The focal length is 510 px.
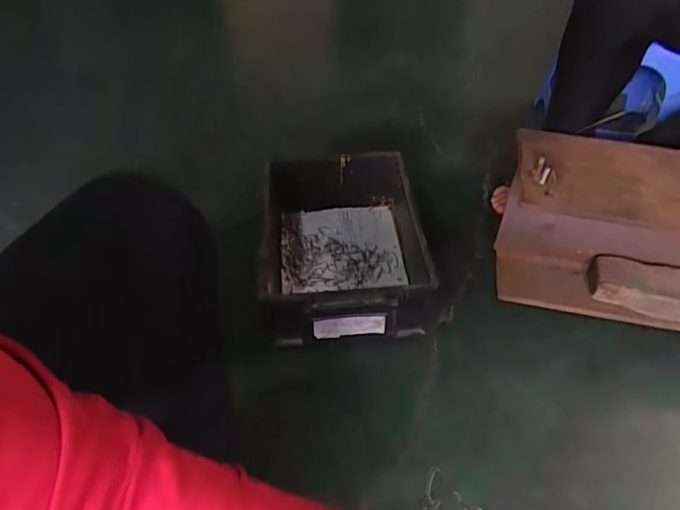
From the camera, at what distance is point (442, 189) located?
3.495 ft

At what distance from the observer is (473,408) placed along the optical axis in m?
0.701

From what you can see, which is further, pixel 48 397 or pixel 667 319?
pixel 667 319

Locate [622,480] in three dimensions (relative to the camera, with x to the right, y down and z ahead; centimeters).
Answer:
(35.5, 28.3, 64.3)

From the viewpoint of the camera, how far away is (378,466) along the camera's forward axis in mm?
654

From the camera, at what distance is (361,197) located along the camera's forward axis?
965 millimetres

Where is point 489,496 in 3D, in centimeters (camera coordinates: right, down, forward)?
(18.0, 29.1, 61.6)

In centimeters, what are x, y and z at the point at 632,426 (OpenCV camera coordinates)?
(39.6, 23.3, 69.2)

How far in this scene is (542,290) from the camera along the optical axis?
0.916 m

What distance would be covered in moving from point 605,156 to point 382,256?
392mm

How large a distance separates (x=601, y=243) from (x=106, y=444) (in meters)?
0.815

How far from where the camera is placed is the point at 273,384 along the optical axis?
714 mm

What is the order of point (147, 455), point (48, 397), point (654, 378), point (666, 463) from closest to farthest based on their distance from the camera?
point (48, 397) → point (147, 455) → point (666, 463) → point (654, 378)

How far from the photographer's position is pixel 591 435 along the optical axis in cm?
68.1

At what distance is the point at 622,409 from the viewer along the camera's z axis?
0.711m

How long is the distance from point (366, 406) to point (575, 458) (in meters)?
0.277

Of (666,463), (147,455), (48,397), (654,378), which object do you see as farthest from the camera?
(654,378)

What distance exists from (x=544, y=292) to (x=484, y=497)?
1.377 feet

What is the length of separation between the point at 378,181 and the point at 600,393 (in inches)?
19.58

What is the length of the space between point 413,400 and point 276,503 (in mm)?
480

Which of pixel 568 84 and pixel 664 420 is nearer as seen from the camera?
pixel 664 420

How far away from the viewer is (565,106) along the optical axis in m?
0.834
